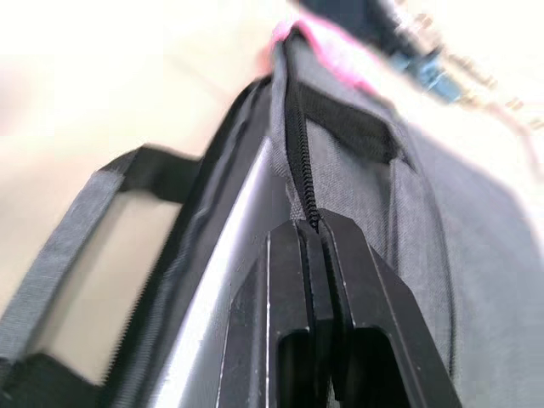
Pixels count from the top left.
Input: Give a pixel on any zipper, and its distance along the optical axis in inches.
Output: (299, 161), 4.4 inches
